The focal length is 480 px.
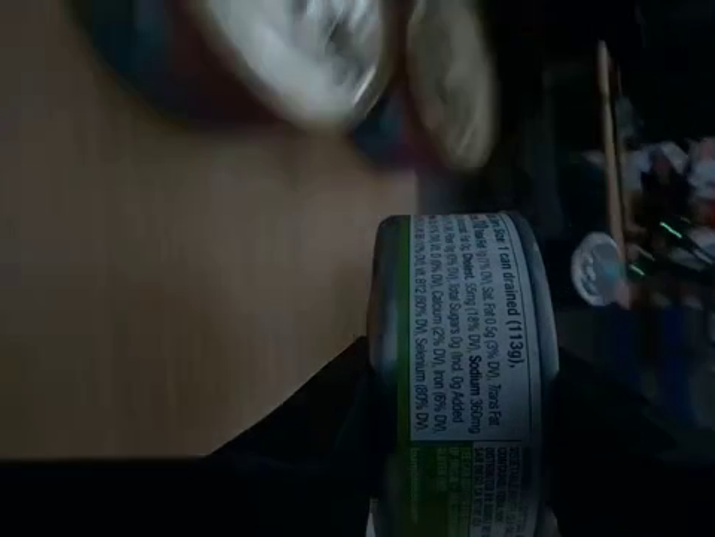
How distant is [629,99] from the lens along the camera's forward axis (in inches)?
95.46

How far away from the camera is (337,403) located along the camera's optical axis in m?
0.071

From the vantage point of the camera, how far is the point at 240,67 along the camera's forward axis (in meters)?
0.112

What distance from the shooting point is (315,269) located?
0.186m

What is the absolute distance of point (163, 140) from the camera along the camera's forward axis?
140 millimetres

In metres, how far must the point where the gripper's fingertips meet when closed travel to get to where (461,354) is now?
0.024

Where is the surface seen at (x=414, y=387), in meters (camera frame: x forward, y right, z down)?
(0.082, 0.010, 0.020)

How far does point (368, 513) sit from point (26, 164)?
0.338 feet

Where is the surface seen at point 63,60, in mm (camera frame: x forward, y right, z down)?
(121, -69, -49)

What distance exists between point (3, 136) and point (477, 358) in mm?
109

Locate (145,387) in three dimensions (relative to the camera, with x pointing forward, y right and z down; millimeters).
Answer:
(129, -54, 30)

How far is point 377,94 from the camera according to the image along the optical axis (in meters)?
0.155

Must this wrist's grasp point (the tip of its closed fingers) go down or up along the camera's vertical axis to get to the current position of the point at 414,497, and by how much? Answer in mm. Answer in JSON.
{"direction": "down", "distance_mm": 20}

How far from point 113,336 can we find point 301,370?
6.8 cm

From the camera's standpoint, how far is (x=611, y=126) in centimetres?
219.9

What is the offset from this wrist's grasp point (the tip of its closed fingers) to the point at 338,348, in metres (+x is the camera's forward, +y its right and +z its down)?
(0.086, -0.028, 0.012)

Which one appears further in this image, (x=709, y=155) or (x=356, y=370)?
(x=709, y=155)

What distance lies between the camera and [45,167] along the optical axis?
0.379 feet

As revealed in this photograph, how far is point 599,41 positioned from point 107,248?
2750 millimetres

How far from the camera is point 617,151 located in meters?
2.214

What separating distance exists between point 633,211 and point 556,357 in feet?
9.521

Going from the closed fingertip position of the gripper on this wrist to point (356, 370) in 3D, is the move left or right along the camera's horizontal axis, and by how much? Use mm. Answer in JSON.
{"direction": "left", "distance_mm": 21}

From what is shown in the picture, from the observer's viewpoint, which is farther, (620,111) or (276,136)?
(620,111)

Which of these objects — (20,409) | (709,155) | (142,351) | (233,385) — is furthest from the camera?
(709,155)

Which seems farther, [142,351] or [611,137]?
[611,137]

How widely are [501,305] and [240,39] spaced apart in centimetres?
8.1

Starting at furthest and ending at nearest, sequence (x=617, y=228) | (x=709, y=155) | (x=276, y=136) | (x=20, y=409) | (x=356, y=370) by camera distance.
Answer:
(x=709, y=155) → (x=617, y=228) → (x=276, y=136) → (x=20, y=409) → (x=356, y=370)
